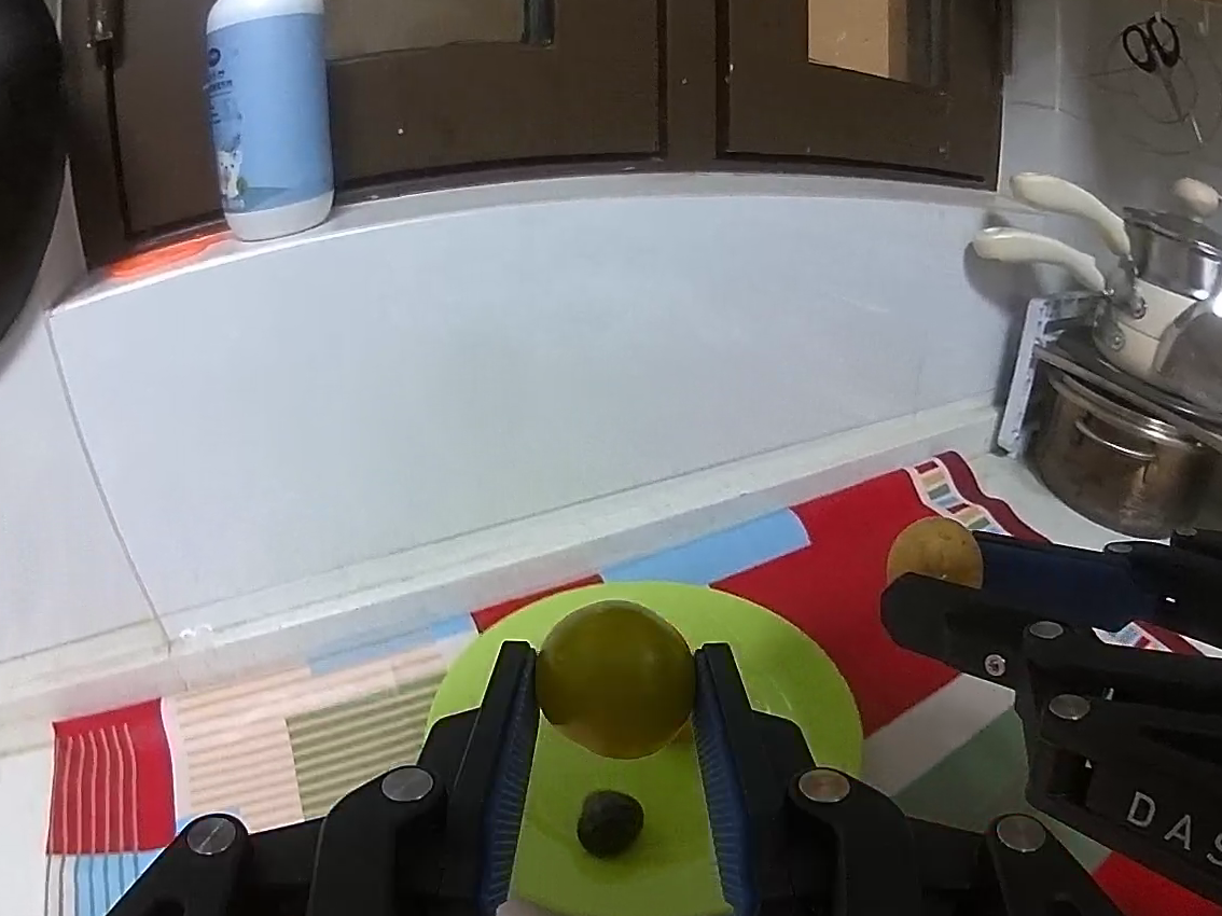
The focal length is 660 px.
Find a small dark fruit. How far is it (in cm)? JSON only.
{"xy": [610, 822], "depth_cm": 25.8}
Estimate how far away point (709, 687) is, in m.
0.111
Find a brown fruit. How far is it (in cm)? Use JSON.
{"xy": [933, 554], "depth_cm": 15.0}
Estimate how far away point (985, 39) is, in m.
0.451
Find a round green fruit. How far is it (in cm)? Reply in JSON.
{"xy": [615, 677], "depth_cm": 11.0}
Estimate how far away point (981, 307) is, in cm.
51.2
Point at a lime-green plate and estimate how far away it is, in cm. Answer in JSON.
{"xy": [800, 679], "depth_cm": 34.1}
